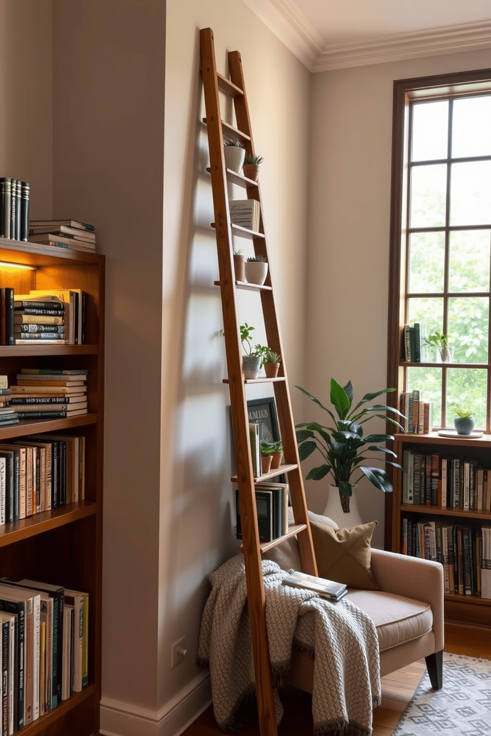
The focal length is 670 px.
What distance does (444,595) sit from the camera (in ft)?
11.6

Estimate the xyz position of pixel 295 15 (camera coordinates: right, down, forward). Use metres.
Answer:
(0.26, -1.83, 3.48)

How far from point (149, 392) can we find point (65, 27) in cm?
148

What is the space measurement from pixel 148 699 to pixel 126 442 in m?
0.96

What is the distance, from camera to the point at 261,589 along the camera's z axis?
2.46 m

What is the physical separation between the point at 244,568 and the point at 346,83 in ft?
9.48

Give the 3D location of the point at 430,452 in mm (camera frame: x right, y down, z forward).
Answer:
(1086, 495, 3943)

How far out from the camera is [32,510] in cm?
232

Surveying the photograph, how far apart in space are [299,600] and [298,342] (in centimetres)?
187

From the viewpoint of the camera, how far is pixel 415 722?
2.66 m

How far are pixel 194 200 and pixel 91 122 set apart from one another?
1.60 feet

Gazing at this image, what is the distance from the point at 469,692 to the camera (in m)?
2.89

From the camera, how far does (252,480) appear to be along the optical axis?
2.51 meters

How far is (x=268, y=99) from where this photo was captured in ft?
11.4

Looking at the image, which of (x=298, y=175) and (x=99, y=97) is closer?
(x=99, y=97)

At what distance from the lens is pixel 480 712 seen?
108 inches

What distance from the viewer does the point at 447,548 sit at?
3.66m

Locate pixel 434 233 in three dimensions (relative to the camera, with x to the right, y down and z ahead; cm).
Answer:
(113, -80, 401)

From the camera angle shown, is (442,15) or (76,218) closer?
(76,218)

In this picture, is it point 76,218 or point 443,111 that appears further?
point 443,111

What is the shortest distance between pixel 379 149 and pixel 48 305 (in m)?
2.45
